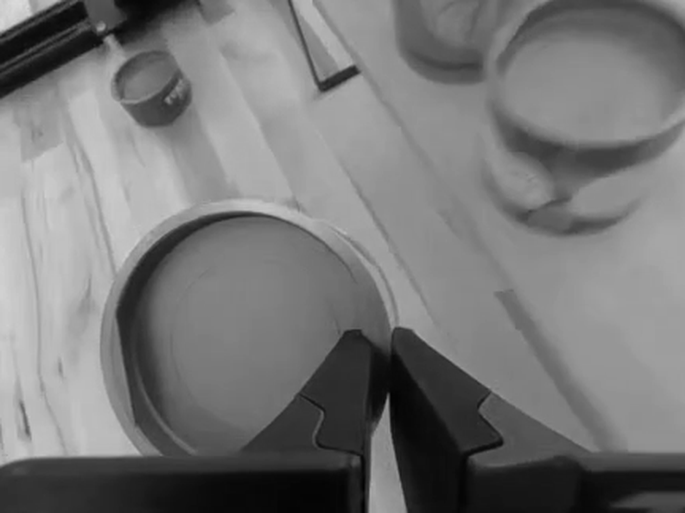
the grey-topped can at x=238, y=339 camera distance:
12 cm
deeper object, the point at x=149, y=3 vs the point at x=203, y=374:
the point at x=149, y=3
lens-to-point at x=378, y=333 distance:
10 cm
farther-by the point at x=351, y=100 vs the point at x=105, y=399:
7 cm
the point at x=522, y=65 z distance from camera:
17 cm
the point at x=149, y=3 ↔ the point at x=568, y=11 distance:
48 cm
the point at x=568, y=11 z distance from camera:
17 cm
